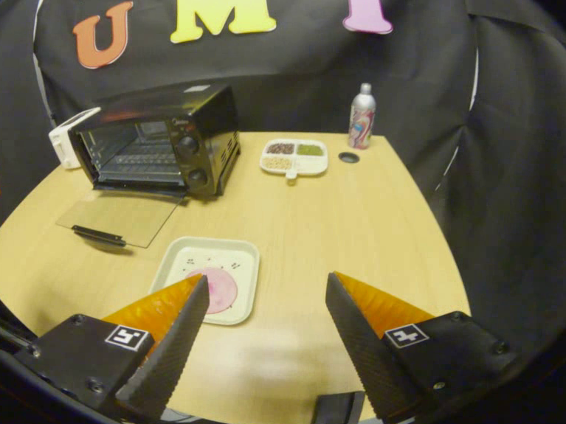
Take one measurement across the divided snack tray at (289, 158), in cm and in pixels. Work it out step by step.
Real size ≈ 16.0 cm
Opposite edges: (260, 158), (328, 158)
Size in the image = 328 - 260 = 68 px
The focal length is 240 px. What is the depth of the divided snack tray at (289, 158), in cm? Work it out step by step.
Depth = focal length · real size / size in the image = 240 · 16.0 / 68 = 56.5 cm
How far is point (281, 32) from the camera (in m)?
0.58
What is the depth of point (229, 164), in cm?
51.0
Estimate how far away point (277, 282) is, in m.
0.29
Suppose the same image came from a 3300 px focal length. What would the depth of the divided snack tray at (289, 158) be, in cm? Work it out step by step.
Depth = focal length · real size / size in the image = 3300 · 16.0 / 68 = 776.5 cm
